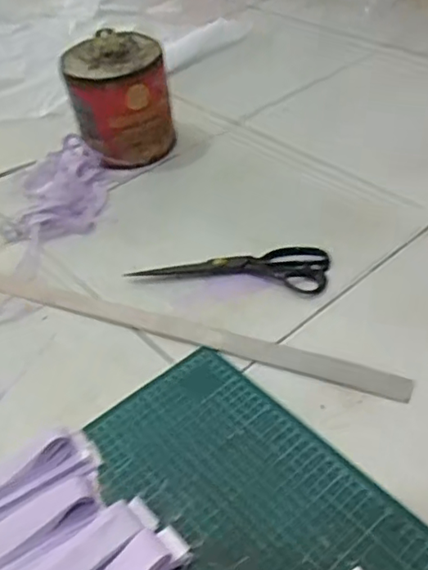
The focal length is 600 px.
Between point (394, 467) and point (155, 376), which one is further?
point (155, 376)

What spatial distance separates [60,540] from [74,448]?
9.3 centimetres

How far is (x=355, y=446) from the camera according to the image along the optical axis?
54.0 centimetres

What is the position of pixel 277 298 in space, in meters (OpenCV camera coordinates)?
(0.073, 0.016, 0.684)

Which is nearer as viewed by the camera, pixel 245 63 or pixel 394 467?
pixel 394 467

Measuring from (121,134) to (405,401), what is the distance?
0.56 metres

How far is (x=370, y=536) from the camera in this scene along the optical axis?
18.49 inches

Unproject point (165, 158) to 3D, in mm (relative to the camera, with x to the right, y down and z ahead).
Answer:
(-74, -198, 960)

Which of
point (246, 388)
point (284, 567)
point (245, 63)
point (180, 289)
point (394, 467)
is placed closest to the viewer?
point (284, 567)

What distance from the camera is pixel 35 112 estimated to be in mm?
1095

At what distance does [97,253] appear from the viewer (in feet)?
2.56

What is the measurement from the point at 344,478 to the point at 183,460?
0.15 metres

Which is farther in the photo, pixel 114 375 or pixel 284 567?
pixel 114 375

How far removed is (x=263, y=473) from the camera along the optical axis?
0.53 m

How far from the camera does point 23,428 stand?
0.62m

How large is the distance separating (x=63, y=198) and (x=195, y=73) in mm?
578

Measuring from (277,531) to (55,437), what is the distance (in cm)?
22.1

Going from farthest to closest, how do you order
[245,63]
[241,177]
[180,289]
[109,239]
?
[245,63]
[241,177]
[109,239]
[180,289]

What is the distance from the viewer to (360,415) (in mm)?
564

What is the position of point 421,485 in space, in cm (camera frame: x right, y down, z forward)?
(18.4, 17.9, 51.3)

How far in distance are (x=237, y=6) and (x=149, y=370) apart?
110.6 centimetres

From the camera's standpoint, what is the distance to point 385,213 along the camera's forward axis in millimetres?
834

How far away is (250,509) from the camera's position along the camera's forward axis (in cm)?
50.4
